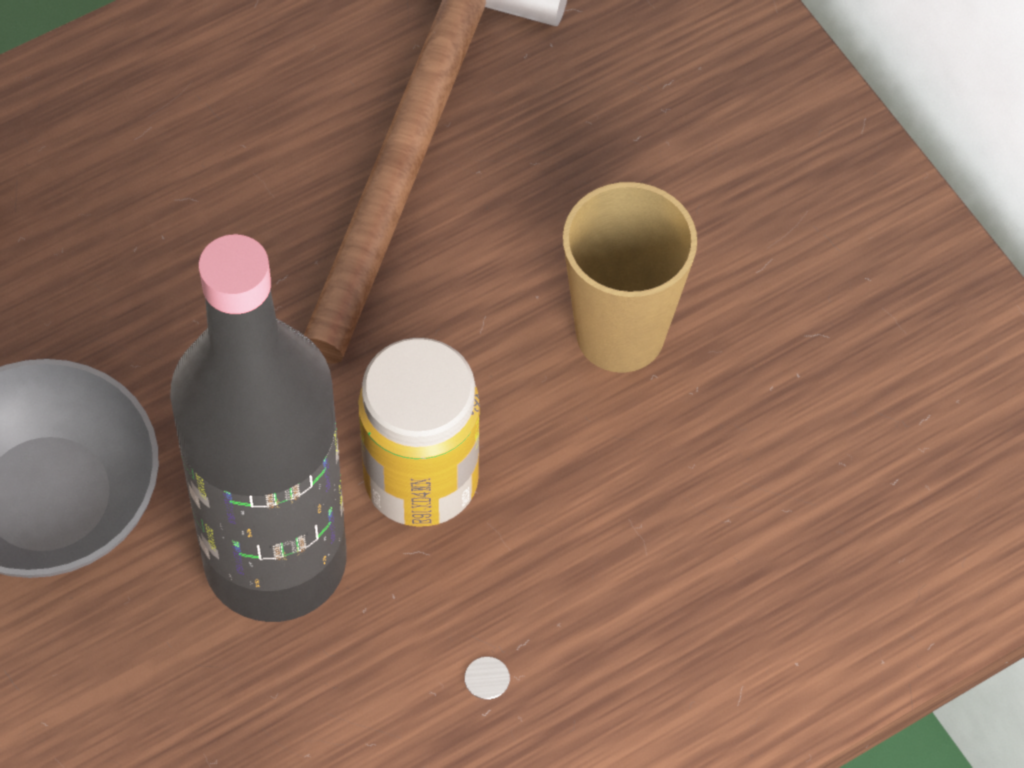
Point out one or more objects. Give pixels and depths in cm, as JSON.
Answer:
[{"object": "jar", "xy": [419, 432], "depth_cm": 137.9}, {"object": "coin", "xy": [487, 678], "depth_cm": 142.9}]

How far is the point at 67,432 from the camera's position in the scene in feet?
4.88

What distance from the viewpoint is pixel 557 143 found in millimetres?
1589

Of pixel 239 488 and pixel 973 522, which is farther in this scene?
pixel 973 522

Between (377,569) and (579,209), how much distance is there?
0.22m

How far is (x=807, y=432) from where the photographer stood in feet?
4.93

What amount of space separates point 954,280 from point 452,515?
319 mm

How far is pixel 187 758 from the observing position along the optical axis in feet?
4.62

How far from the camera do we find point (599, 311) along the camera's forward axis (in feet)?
4.76

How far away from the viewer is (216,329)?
1.23 meters

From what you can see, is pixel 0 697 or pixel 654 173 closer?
pixel 0 697

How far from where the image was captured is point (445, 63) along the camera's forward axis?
1.58 meters

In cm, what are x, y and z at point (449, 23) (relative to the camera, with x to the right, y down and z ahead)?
(-3.6, -20.8, 159.6)

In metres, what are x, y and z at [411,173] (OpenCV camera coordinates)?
(-0.057, -0.118, 1.554)

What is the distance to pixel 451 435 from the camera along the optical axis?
139.0 cm

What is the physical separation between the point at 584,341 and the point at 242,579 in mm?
238

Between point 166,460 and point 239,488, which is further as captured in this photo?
point 166,460

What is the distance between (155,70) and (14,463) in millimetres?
265
